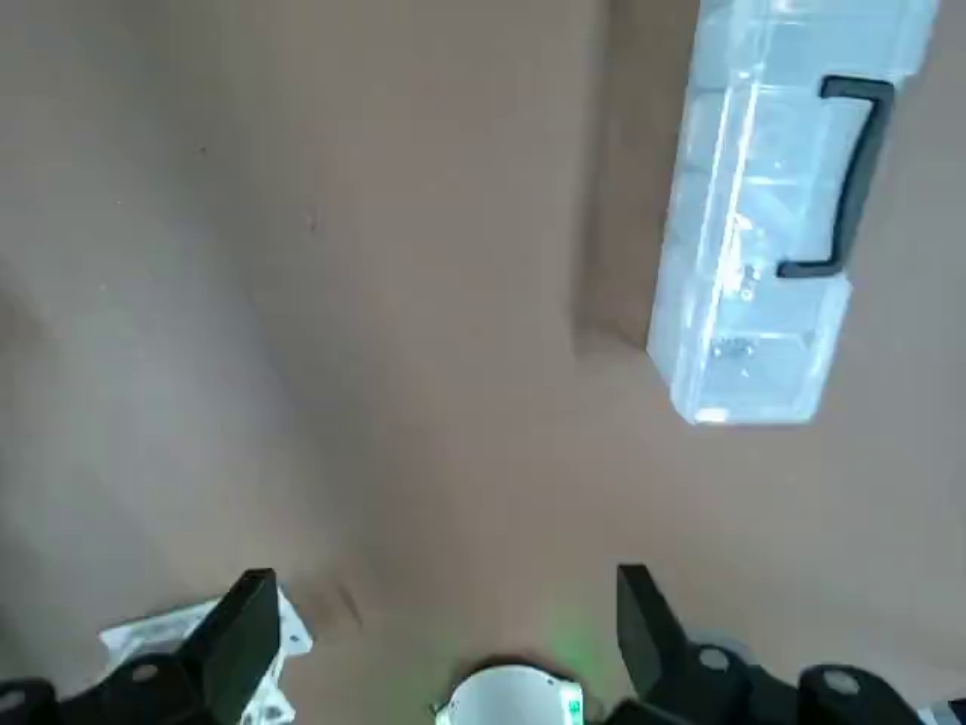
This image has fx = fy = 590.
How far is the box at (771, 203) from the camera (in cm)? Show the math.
Actual size ≈ 13.9 cm
Edges: (672, 187), (861, 219)
Size in the image = √((861 − 672)² + (219 − 187)²) = 192 px
Distance = focal length × actual size ÷ size in the image = 590 × 13.9 ÷ 192 = 42.7 cm
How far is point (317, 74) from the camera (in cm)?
44.6
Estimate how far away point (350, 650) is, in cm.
69.1
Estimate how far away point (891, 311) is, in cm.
54.2
